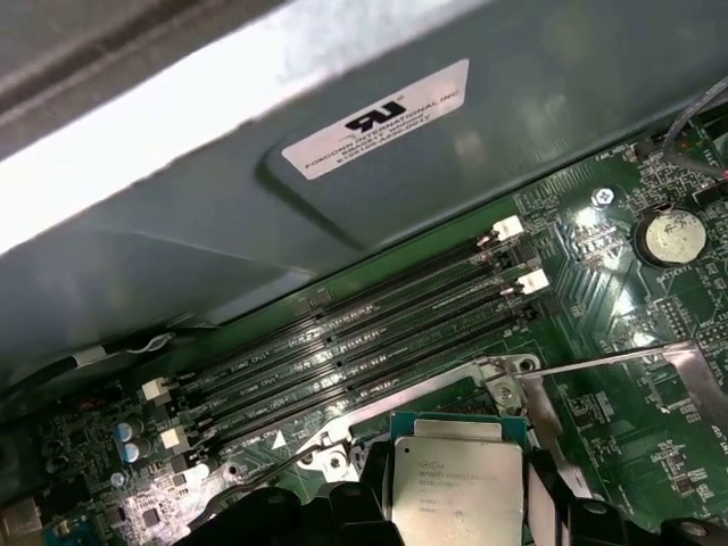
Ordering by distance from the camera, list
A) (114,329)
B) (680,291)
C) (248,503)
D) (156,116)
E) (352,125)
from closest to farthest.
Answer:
(156,116) → (352,125) → (248,503) → (114,329) → (680,291)

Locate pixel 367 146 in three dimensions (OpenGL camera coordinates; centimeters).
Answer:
(0.1, 2.3, -7.7)

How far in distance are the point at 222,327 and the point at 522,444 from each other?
4.86 inches

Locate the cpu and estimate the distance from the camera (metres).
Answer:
[457,480], 0.142 metres

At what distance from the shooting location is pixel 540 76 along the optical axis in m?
0.079

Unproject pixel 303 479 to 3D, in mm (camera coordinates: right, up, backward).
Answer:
(-24, -80, -181)

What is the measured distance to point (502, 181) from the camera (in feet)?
0.519

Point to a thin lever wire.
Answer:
[602, 362]

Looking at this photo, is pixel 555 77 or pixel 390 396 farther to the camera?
pixel 390 396

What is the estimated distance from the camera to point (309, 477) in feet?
0.594

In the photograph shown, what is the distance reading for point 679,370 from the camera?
0.531 feet

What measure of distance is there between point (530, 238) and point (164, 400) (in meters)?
0.157

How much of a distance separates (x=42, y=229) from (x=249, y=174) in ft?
0.116

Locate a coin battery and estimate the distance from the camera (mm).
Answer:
(670, 234), 159 mm

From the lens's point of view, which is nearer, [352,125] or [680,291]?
[352,125]

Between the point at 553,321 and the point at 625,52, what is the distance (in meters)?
0.105

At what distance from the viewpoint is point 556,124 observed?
115 millimetres

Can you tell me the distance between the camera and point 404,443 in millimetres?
149

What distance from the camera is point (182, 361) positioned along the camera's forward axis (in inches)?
7.51

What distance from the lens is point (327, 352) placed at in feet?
0.595

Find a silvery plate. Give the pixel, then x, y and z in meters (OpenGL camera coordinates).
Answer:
[695, 381], at (0.121, -0.036, -0.161)

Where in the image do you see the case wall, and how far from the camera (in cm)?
(341,204), 10.3 cm
